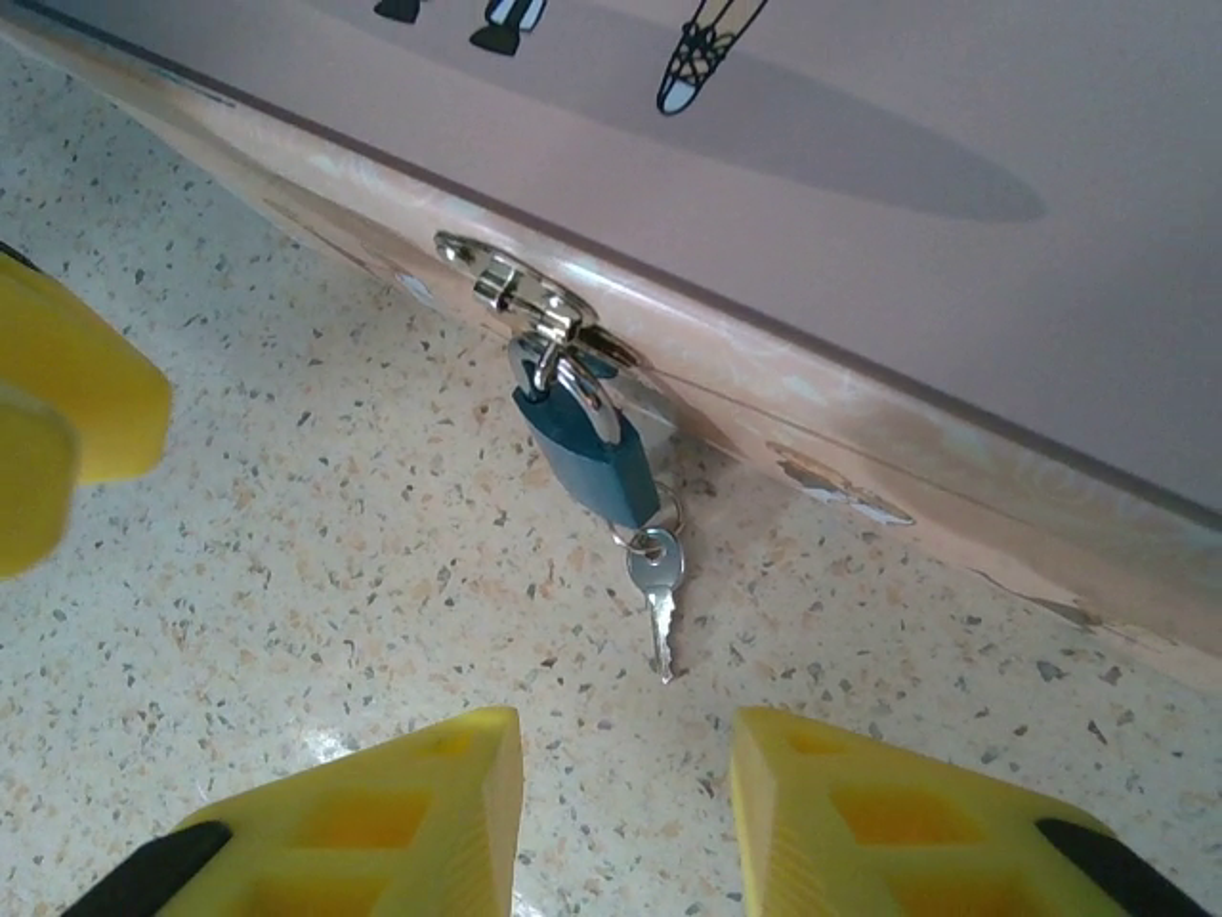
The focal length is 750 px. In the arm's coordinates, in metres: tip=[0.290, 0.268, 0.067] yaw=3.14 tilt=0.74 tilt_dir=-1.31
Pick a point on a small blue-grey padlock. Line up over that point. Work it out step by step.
Small blue-grey padlock: at (592, 447)
Spot straight below the gripper: (690, 711)
Offset right in the picture ≈ -0.009 m
Offset up in the picture ≈ 0.044 m
Picture right, in the arm's axes = (cos(yaw), sin(yaw)) = (cos(3.14), sin(3.14)) = (-1.000, 0.002)
Picture up, in the arm's axes = (-sin(yaw), cos(yaw)) = (-0.002, -1.000)
Move = offset right × picture right + offset up × picture up = -0.009 × (-1.000, 0.002) + 0.044 × (-0.002, -1.000) = (0.009, -0.044) m
New position = tip + move = (0.290, 0.268) + (0.009, -0.044) = (0.299, 0.224) m
Distance to move = √(0.009² + (-0.044)²) = 0.045 m
Already lined up (within 0.02 m)? 0.045 ≥ 0.02, so no
